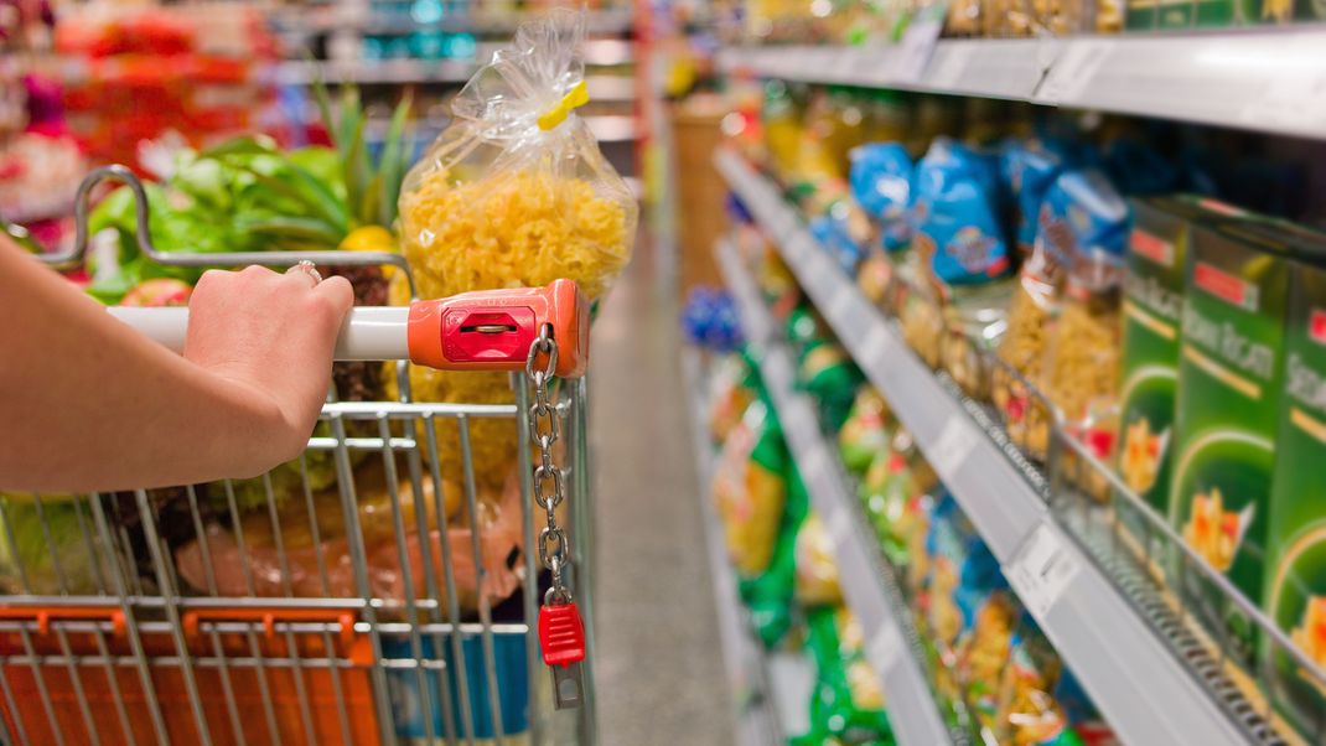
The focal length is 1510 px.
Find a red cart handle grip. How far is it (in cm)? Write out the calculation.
Location: (501, 329)
Opposite edges: (410, 336), (588, 322)
Span in pixels = sqrt((588 - 410)^2 + (336 - 322)^2) = 179 px
True span: about 9.3 cm
Distance from the camera = focal length * true span / span in pixels = 1510 * 9.3 / 179 = 78.5 cm
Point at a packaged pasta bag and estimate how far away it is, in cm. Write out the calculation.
Location: (512, 207)
Opposite edges: (452, 461), (555, 13)
Span in pixels = sqrt((555 - 452)^2 + (461 - 13)^2) = 460 px
True span: about 28.7 cm
Distance from the camera = focal length * true span / span in pixels = 1510 * 28.7 / 460 = 94.2 cm
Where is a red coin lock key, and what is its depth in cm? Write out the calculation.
Location: (563, 649)
Opposite edges: (557, 604), (569, 706)
Span in pixels = sqrt((569 - 557)^2 + (706 - 604)^2) = 103 px
True span: about 5.7 cm
Distance from the camera = focal length * true span / span in pixels = 1510 * 5.7 / 103 = 83.6 cm
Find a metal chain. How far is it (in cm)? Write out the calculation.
Location: (547, 466)
Opposite edges: (542, 329), (557, 601)
Span in pixels = sqrt((557 - 542)^2 + (601 - 329)^2) = 272 px
True span: about 14.6 cm
Distance from the camera = focal length * true span / span in pixels = 1510 * 14.6 / 272 = 81.1 cm
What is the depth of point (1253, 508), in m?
0.843
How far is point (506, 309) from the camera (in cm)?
78.7
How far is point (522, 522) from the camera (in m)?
0.966
